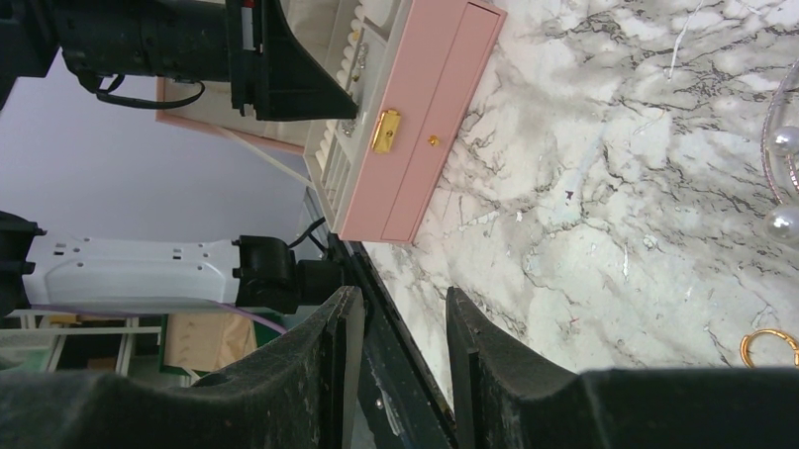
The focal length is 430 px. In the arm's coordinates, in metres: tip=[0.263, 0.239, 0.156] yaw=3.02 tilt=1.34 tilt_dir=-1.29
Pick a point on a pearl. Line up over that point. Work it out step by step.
Pearl: at (790, 220)
Where the gripper would land: (650, 307)
Error right in the image ≈ 0.068 m
Error up in the image ≈ 0.027 m
Image right, in the arm's axes = (cos(yaw), sin(yaw)) = (cos(3.02), sin(3.02)) = (-0.993, 0.121)
Image up, in the arm's axes = (-sin(yaw), cos(yaw)) = (-0.121, -0.993)
Move = error right × image right + error up × image up = 0.068 × (-0.993, 0.121) + 0.027 × (-0.121, -0.993) = (-0.071, -0.019) m
Target = tip + move = (0.263, 0.239) + (-0.071, -0.019) = (0.192, 0.220) m
Length of the move = √((-0.071)² + (-0.019)²) = 0.073 m
Lined up before the move (within 0.02 m)? 0.073 ≥ 0.02, so no
